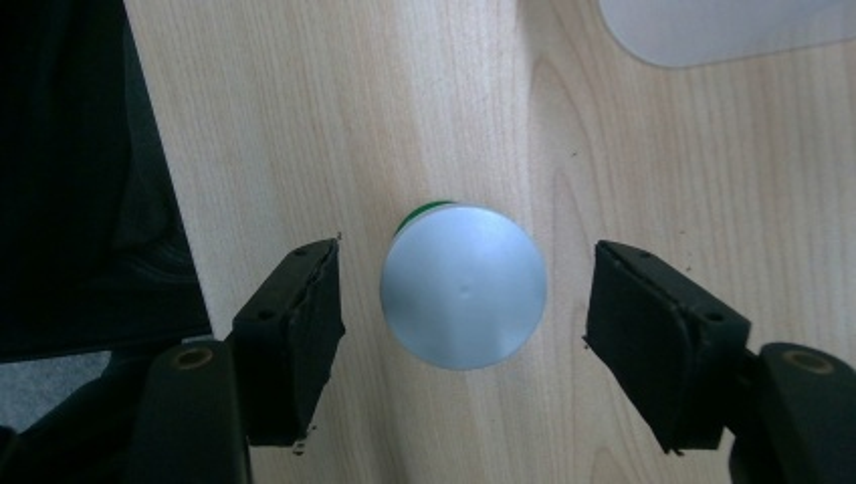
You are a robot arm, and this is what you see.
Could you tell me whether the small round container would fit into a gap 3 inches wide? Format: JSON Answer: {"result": true}
